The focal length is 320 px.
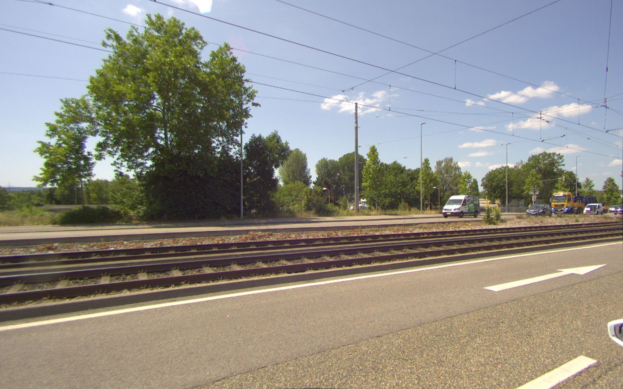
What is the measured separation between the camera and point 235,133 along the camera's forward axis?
85.4ft

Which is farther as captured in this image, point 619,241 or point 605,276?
point 619,241

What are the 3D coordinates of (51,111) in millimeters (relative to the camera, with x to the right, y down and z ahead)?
(-17252, -5426, 21018)

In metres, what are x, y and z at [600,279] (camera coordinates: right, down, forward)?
(5.40, 1.50, 6.03)

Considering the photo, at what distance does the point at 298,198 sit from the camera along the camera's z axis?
3173cm

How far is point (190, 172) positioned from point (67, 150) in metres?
7.69

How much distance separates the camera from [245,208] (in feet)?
93.3

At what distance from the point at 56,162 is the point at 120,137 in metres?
4.73

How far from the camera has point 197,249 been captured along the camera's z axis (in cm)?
914

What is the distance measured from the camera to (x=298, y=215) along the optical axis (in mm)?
29173

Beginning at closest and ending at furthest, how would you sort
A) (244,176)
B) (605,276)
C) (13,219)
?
(605,276)
(13,219)
(244,176)

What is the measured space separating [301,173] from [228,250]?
74.0 ft

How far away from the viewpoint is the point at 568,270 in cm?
669

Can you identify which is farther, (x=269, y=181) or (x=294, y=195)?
(x=294, y=195)

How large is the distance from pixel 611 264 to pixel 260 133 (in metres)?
25.8

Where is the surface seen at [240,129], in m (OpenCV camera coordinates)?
(-5.95, -5.24, 25.75)

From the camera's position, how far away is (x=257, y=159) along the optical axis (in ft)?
92.4

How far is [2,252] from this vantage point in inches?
343

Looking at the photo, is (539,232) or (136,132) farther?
(136,132)

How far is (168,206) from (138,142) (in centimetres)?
480

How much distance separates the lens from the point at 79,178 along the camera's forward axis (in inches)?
851

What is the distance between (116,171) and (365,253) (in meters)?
20.3

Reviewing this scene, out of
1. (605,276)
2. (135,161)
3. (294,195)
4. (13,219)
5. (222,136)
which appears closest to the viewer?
(605,276)
